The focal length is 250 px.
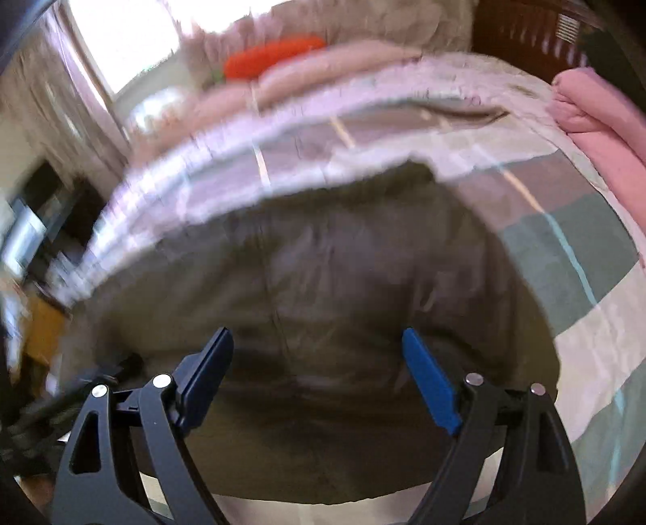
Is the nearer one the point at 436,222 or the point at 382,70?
the point at 436,222

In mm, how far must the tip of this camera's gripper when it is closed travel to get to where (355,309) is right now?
22

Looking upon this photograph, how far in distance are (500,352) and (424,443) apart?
0.221 ft

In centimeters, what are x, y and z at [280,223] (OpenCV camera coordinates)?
(-2.8, -2.9, 17.1)

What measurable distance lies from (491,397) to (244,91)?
1139mm

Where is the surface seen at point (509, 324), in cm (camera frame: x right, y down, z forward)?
(11.3, 3.6, 11.3)

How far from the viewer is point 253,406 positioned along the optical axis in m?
0.12

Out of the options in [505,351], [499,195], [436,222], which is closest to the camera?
[505,351]

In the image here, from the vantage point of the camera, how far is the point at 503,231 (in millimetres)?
261

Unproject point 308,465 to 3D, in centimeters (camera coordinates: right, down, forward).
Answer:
(-0.7, 11.8, 11.0)

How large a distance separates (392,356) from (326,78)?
36.06 inches

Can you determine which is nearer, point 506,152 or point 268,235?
point 268,235

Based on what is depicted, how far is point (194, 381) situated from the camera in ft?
0.24

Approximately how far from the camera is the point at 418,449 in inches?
4.05

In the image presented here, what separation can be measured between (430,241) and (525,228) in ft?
0.78

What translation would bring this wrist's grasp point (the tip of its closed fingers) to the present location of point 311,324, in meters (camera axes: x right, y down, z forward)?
(-0.006, -0.003, 0.005)

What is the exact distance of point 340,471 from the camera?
0.352 feet

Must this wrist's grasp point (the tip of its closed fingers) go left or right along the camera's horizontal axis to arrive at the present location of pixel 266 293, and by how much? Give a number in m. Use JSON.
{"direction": "left", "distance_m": 0.033}

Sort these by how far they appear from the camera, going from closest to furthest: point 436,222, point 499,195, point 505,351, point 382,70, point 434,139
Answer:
point 505,351
point 436,222
point 499,195
point 434,139
point 382,70

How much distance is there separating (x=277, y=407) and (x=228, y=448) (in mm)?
45

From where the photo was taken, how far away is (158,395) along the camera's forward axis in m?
0.06

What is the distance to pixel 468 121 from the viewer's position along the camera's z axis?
40.3cm

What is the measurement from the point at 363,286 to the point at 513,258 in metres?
0.24

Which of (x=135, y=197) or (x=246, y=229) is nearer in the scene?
(x=246, y=229)

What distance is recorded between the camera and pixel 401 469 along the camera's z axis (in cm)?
10.1

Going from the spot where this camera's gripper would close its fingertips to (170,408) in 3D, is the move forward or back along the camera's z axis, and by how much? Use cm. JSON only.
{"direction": "back", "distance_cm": 7.1}

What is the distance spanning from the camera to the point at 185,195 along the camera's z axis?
0.54 m
